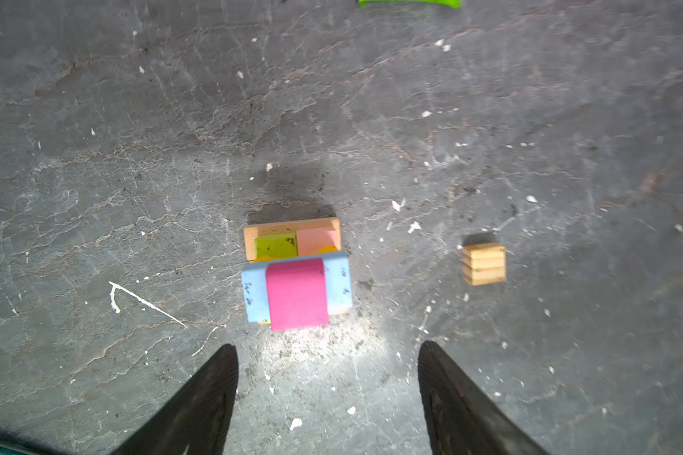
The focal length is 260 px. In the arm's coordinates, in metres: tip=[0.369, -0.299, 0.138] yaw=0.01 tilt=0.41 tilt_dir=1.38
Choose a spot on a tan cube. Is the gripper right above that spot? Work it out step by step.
Tan cube: pixel (485, 256)
Going straight down, the gripper lands at: (320, 317)
Gap right in the picture: about 0.146 m
Gap up in the picture: about 0.009 m
Picture right, in the arm's axes = (cos(yaw), sin(yaw)) = (cos(0.01), sin(0.01)) = (1.000, 0.010)
Picture up, in the arm's axes = (-sin(yaw), cos(yaw)) = (-0.010, 1.000)
Move = gap right * picture right + gap up * picture up = 0.146 * (1.000, 0.010) + 0.009 * (-0.010, 1.000) = (0.146, 0.010) m
Goal = tip + move = (0.369, -0.299) + (0.146, 0.010) = (0.515, -0.289) m
Length of the move = sqrt(0.146^2 + 0.010^2) = 0.146 m
Lined up (within 0.02 m)? 0.146 >= 0.02, so no
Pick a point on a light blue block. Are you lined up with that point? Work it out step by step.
Light blue block: pixel (335, 259)
Going straight down, the gripper lands at: (320, 317)
Gap right in the picture: about 0.010 m
Gap up in the picture: about 0.024 m
Picture right, in the arm's axes = (cos(yaw), sin(yaw)) = (cos(0.01), sin(0.01)) = (1.000, 0.010)
Picture up, in the arm's axes = (-sin(yaw), cos(yaw)) = (-0.010, 1.000)
Move = gap right * picture right + gap up * picture up = 0.010 * (1.000, 0.010) + 0.024 * (-0.010, 1.000) = (0.010, 0.024) m
Goal = tip + move = (0.369, -0.299) + (0.010, 0.024) = (0.379, -0.275) m
Length of the move = sqrt(0.010^2 + 0.024^2) = 0.026 m
Lined up (within 0.02 m)? 0.026 >= 0.02, so no
